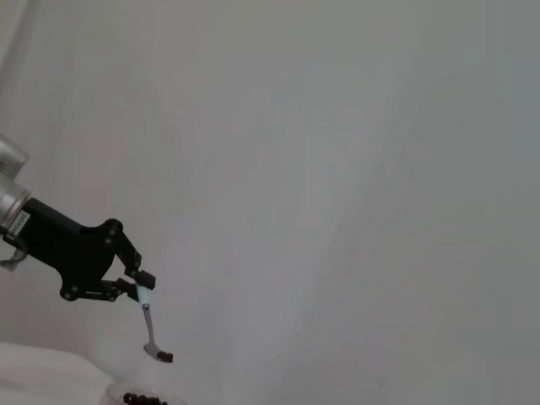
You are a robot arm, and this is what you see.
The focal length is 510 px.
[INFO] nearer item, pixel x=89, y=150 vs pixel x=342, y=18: pixel x=342, y=18
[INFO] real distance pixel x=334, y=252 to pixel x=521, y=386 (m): 0.22
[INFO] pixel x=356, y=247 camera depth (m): 0.56
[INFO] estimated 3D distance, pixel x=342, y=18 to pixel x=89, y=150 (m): 0.44
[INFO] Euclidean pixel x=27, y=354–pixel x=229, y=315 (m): 0.33
